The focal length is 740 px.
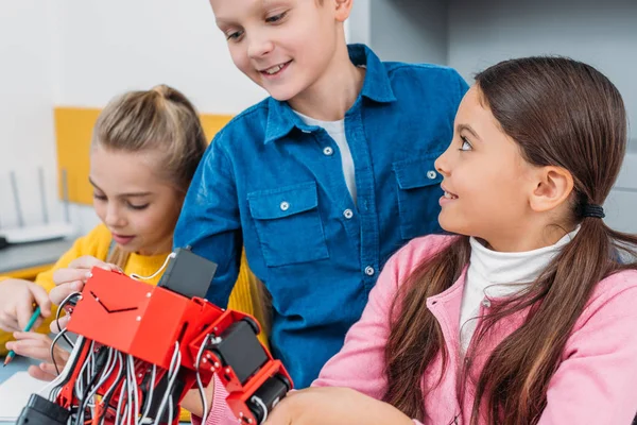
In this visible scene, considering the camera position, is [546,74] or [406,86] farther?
[406,86]

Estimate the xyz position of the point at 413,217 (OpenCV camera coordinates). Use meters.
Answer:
(0.14, 0.01, 1.08)

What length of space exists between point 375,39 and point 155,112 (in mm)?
399

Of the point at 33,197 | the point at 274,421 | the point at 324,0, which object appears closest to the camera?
the point at 274,421

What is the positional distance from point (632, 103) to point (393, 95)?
1.66 feet

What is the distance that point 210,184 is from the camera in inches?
40.9

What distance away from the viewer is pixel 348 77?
1095 millimetres

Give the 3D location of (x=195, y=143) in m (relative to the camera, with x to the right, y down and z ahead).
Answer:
(-0.22, -0.12, 1.31)

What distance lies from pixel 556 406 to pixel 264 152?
1.75ft

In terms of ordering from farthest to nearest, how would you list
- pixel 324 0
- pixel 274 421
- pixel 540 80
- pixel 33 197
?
1. pixel 33 197
2. pixel 324 0
3. pixel 540 80
4. pixel 274 421

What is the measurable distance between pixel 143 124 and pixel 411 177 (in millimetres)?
487

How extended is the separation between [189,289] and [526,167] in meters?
0.41

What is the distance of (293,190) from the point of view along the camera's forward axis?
1047mm

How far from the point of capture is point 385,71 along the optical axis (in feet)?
3.65

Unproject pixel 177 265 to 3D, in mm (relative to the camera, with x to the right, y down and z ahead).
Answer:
(-116, 43, 608)

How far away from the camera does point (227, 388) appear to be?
1.99 ft

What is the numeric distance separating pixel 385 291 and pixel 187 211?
307 mm

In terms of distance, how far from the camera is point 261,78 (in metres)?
1.00

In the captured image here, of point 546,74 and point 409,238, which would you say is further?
point 409,238

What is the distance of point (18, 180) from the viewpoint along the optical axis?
2.28m

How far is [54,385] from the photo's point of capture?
0.61m

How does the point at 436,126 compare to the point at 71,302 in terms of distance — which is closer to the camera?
the point at 71,302

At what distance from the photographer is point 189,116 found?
1314 millimetres
